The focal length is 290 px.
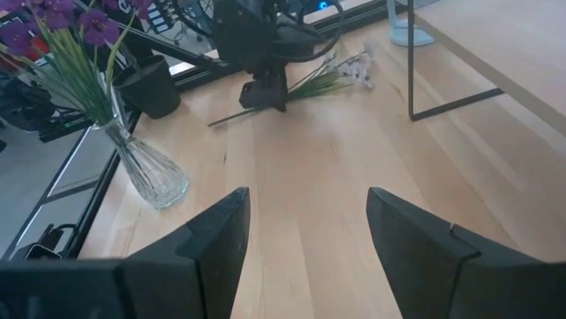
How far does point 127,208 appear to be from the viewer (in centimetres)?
45.2

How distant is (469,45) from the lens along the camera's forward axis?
0.733 ft

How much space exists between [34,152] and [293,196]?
3.306 meters

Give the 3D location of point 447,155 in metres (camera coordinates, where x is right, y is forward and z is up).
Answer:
(0.195, 0.337, 0.005)

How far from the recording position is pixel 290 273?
29.4 cm

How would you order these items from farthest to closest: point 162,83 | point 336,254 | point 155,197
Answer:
point 162,83
point 155,197
point 336,254

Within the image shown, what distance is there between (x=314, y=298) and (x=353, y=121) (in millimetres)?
257

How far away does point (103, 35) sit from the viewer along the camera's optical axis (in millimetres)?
284

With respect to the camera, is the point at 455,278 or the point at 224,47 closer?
the point at 455,278

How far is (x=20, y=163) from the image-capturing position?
2592mm

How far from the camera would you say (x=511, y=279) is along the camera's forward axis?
0.158ft

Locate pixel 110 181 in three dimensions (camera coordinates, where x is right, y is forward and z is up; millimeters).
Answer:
(-319, 526, -41)

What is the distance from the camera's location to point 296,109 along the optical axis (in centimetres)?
49.5

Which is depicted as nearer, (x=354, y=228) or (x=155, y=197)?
(x=354, y=228)

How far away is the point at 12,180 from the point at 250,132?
2961 mm

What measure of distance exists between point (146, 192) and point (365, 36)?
1.702ft

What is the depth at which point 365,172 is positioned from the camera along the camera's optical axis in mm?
354

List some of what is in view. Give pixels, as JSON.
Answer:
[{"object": "ribbed glass vase", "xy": [153, 172]}]
